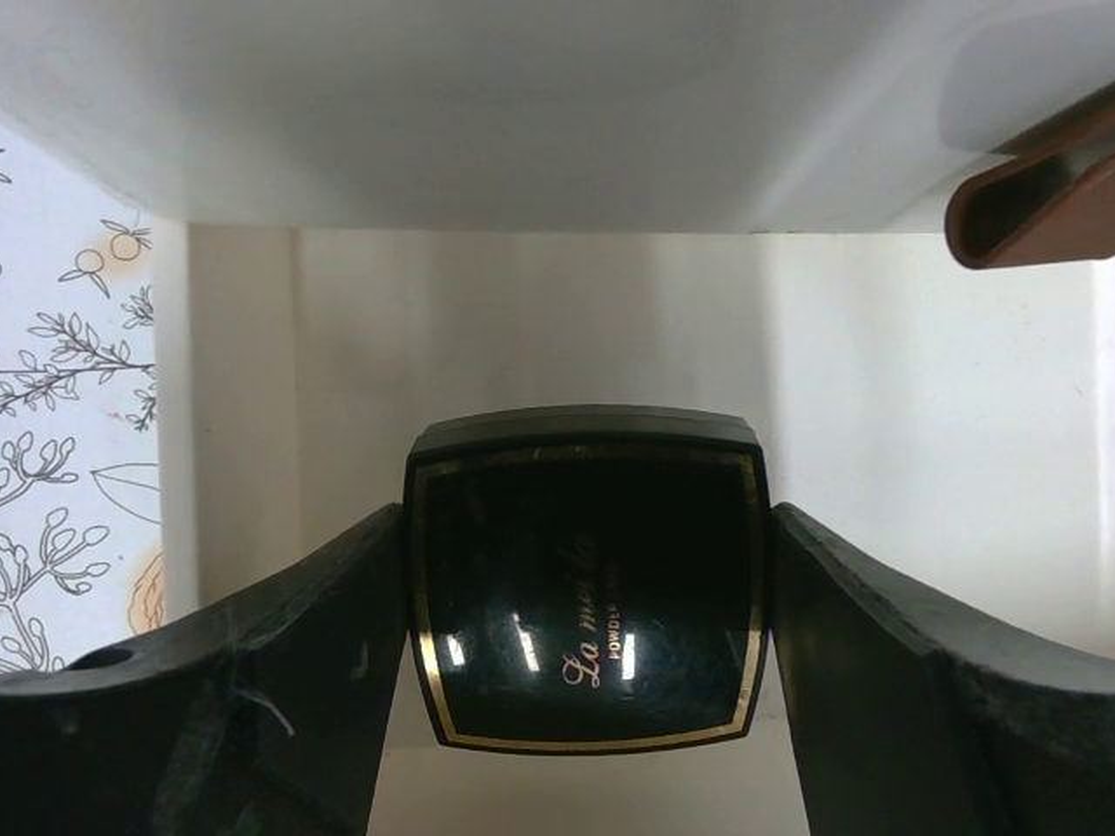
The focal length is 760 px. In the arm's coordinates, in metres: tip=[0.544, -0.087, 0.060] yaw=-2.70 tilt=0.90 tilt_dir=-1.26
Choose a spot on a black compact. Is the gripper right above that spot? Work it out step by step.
Black compact: pixel (587, 509)
Where the gripper would land: (588, 519)
Gap right in the picture ~ -0.004 m
Gap up in the picture ~ 0.004 m
Picture right, in the arm's axes = (cos(yaw), sin(yaw)) = (cos(-2.70), sin(-2.70)) = (-0.904, -0.427)
Picture up, in the arm's axes = (-sin(yaw), cos(yaw)) = (0.427, -0.904)
Move = gap right * picture right + gap up * picture up = -0.004 * (-0.904, -0.427) + 0.004 * (0.427, -0.904) = (0.005, -0.002) m
Target = tip + move = (0.544, -0.087) + (0.005, -0.002) = (0.549, -0.089) m
Length of the move = sqrt(0.005**2 + (-0.002)**2) = 0.005 m
Lined up (within 0.02 m)? 0.005 < 0.02, so yes
